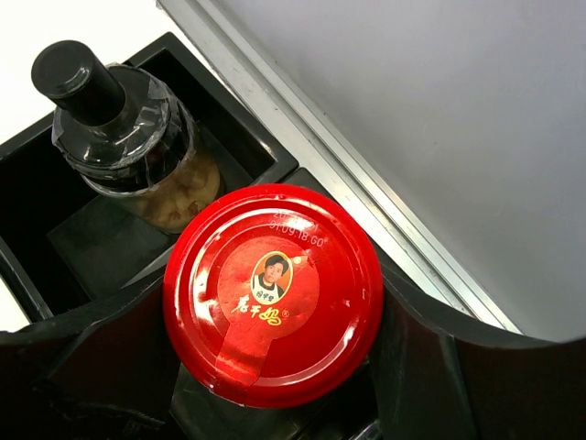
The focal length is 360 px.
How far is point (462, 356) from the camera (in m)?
0.060
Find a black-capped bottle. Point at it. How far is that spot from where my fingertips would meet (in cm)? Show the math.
Where the fingertips would meet: at (278, 265), depth ≈ 14.9 cm
Black-capped bottle: at (124, 132), depth ≈ 15.7 cm
Forward = object depth - fingertip depth = 15.7 - 14.9 = 0.8 cm
Right of the fingertips ≈ -6.8 cm
Down from the fingertips ≈ -5.7 cm
Straight-line distance = sqrt(forward^2 + right^2 + down^2) = sqrt(0.8^2 + (-6.8)^2 + (-5.7)^2) = 8.9 cm
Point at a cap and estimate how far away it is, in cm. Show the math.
Location: (273, 284)
Opposite edges: (273, 184), (273, 407)
Apparent size = 407 - 184 = 223 px
Actual size ≈ 6.7 cm
Depth = focal length * actual size / apparent size = 360 * 6.7 / 223 = 10.8 cm
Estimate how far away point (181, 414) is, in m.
0.225
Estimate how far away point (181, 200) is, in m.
0.214
